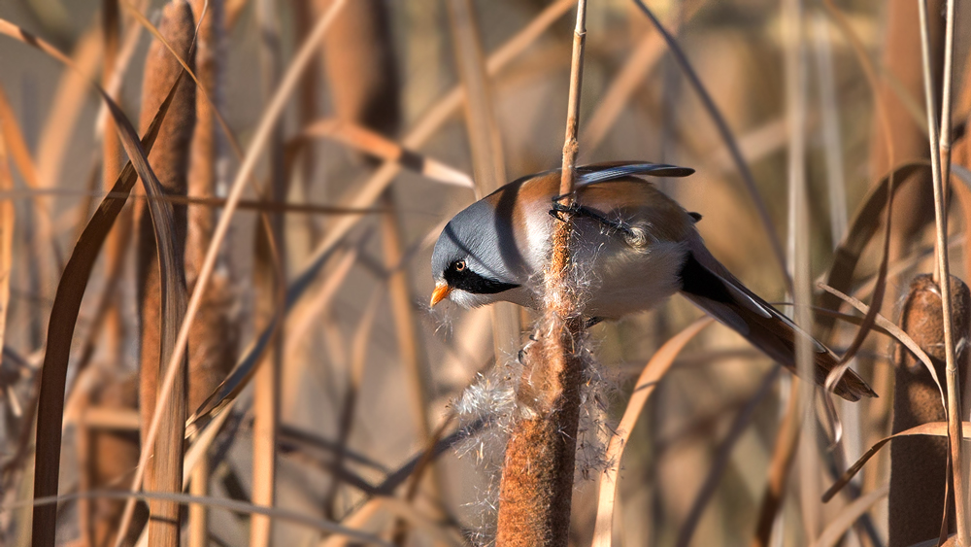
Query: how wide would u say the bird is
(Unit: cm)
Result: Around 5.5 cm
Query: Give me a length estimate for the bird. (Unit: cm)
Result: Around 15.0 cm
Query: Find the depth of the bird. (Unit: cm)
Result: Around 31.4 cm
